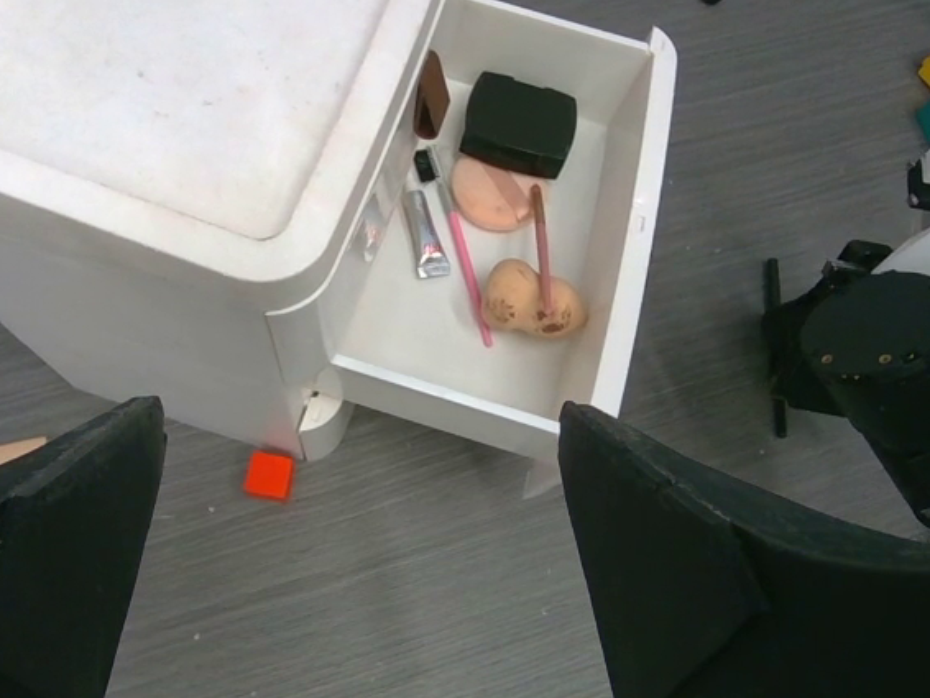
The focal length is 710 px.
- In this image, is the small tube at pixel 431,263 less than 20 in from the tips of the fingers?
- Yes.
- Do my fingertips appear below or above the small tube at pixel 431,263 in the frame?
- Below.
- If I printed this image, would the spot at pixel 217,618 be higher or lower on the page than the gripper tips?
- Lower.
